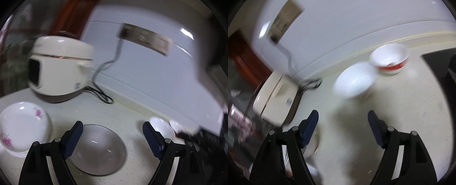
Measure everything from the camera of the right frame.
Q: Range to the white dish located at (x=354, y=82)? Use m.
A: 0.244
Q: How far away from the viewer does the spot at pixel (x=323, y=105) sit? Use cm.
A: 29.5
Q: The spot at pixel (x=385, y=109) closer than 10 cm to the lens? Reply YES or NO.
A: NO
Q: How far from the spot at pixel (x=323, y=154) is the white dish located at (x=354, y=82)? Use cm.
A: 21.5
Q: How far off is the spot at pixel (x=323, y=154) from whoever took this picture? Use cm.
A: 17.5
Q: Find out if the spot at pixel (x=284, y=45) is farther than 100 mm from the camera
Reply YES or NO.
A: YES
